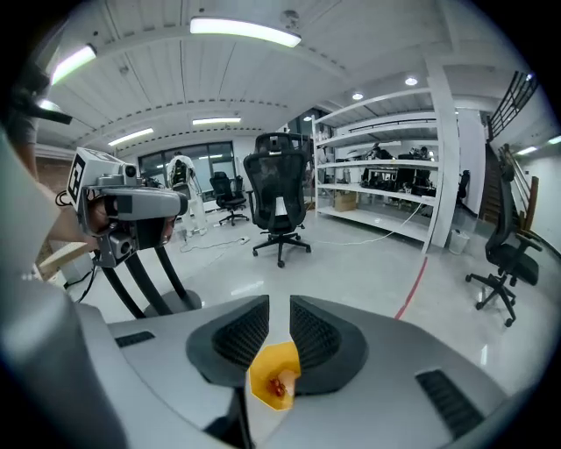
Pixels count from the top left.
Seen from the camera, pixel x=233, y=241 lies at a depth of 202 centimeters.
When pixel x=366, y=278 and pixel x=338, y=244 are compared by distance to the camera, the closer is pixel x=366, y=278.
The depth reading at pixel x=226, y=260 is 153 centimeters.
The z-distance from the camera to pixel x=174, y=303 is 90 centimeters.
